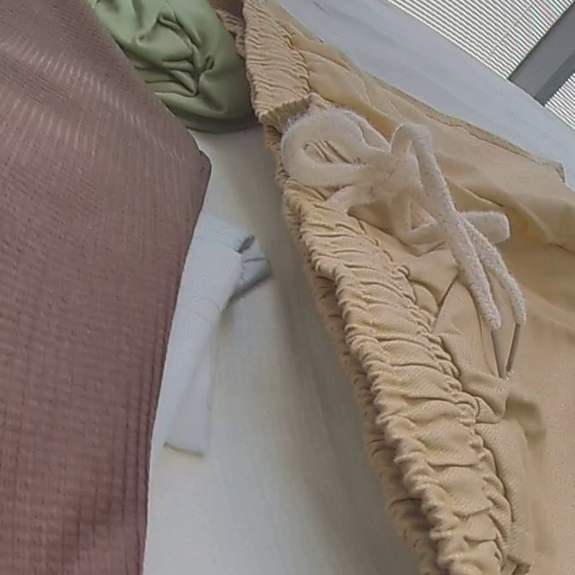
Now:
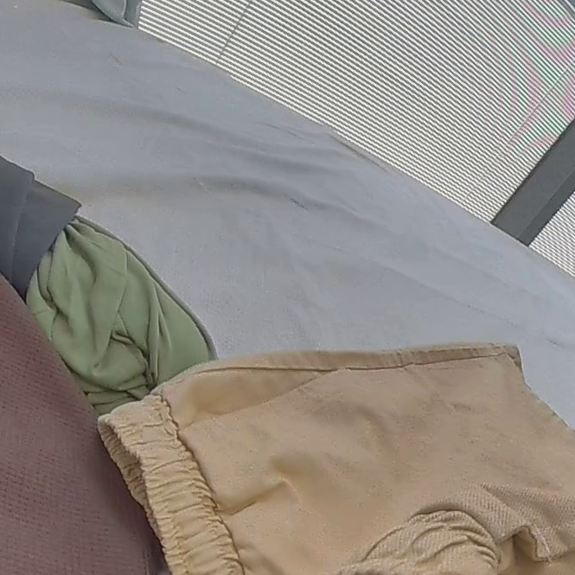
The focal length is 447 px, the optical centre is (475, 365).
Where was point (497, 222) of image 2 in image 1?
[509, 80]
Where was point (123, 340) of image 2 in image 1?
[170, 24]
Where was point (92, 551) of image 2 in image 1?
[127, 157]
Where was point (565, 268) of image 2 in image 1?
out of view
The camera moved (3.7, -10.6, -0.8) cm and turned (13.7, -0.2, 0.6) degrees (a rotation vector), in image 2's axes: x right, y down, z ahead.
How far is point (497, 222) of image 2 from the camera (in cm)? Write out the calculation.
Same point in image 1: (509, 80)
Lens distortion: too large to triangulate
Depth ≈ 156.6 cm
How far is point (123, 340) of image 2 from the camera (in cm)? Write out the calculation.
Same point in image 1: (170, 24)
Lens distortion: too large to triangulate
Depth ≈ 19.4 cm
